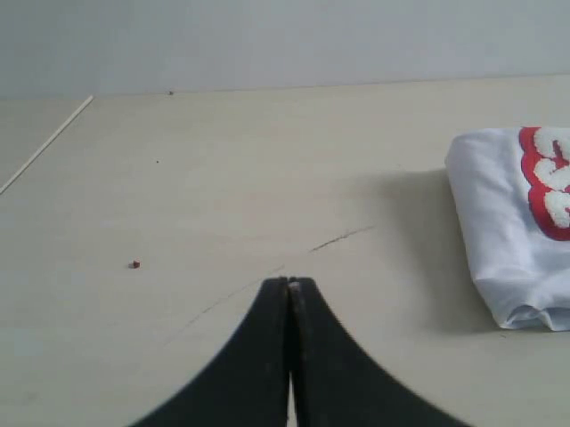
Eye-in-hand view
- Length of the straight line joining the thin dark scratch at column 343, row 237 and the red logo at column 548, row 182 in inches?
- 6.8 in
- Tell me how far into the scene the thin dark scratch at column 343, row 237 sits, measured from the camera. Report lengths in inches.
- 15.6 in
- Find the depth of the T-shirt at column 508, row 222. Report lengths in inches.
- 13.5 in
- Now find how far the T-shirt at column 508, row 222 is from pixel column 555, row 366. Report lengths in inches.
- 4.2 in
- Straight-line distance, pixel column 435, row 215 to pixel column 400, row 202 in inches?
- 1.4 in
